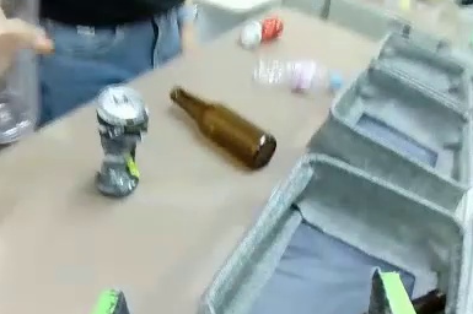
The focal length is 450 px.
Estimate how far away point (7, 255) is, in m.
0.462
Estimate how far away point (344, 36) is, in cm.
110.4
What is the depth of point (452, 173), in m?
0.623
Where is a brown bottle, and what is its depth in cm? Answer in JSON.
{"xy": [253, 147], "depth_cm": 59.4}
